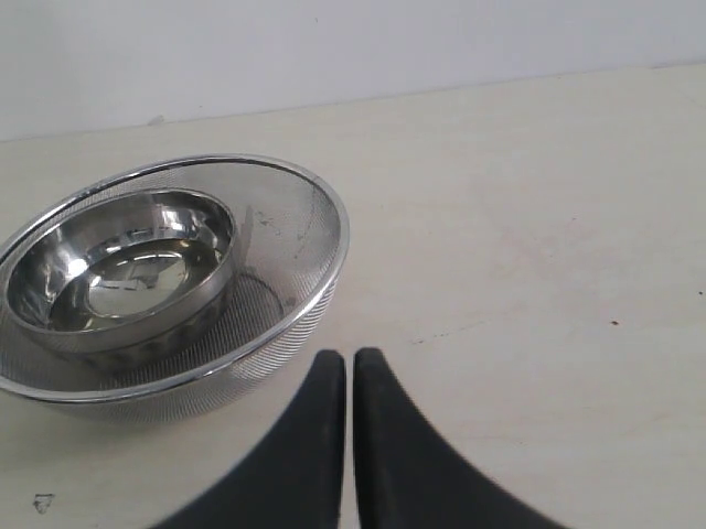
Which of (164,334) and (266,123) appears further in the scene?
(266,123)

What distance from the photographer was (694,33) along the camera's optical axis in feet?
2.159

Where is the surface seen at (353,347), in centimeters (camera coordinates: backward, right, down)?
(-34.9, 0.1, 6.9)

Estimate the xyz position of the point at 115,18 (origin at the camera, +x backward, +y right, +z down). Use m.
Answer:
(-0.599, -0.257, -0.243)

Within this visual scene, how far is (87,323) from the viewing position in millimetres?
349

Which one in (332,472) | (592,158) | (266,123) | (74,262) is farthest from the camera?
(266,123)

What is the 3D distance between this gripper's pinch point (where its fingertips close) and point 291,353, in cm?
18.5

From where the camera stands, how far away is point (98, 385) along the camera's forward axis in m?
0.305

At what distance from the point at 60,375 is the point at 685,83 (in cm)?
67.6

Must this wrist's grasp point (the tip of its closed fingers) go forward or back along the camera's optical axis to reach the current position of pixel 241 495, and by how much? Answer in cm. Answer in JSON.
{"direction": "back", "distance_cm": 5.5}

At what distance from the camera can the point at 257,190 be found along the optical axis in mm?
406

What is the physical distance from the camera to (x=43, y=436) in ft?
1.044

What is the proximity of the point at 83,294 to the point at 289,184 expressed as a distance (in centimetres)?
15.7

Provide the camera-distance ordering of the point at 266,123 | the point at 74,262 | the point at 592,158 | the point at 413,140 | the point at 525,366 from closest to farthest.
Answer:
the point at 525,366, the point at 74,262, the point at 592,158, the point at 413,140, the point at 266,123

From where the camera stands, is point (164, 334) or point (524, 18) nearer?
point (164, 334)

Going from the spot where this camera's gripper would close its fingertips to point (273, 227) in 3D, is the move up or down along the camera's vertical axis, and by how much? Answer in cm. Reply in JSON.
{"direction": "up", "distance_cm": 4.2}

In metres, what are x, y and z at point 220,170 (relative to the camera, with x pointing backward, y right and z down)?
(-0.406, -0.098, -0.053)

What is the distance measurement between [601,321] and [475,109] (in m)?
0.340

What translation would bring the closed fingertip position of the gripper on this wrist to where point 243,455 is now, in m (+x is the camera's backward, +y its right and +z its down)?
(-0.175, -0.058, 0.084)

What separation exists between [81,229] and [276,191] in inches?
5.35

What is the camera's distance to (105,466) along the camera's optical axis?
0.298 meters

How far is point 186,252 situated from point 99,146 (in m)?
0.340

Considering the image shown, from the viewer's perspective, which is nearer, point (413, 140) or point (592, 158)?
point (592, 158)

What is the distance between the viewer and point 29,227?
359mm

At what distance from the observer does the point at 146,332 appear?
29.9cm

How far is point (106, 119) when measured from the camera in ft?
2.196

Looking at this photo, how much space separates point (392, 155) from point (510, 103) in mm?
173
